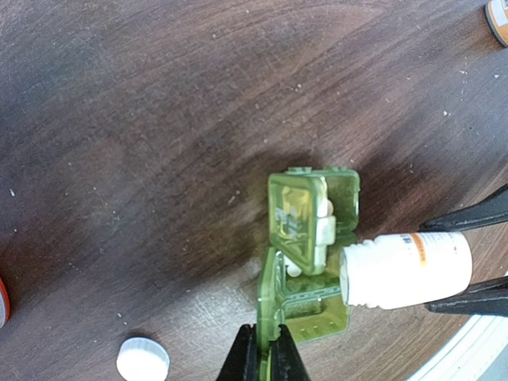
**If a printer prints this photo starting from its bottom edge, which of the white bottle near [390, 271] or the white cap near [144, 360] gets printed first?**
The white cap

**To bring the white bottle near [390, 271] within the gripper's grasp, should the gripper travel toward the camera image's right side?**
Yes

**True or false: from the camera, it is false that the white bottle near [390, 271] is left of the white cap near [144, 360]?**
True

